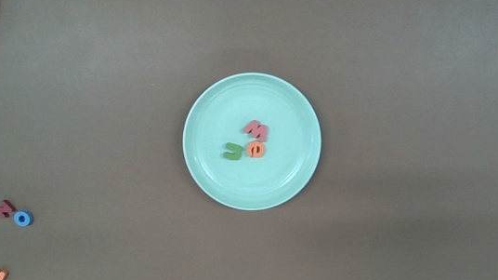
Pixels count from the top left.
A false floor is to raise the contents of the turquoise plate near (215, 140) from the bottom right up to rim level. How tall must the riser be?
18 mm.
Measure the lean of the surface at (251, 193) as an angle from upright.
71 degrees.
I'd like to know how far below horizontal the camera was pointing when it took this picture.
84 degrees.
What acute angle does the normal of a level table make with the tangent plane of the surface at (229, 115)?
88 degrees.
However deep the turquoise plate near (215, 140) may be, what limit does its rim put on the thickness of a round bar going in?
189 mm.
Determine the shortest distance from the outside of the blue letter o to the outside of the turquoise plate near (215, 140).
268 mm.
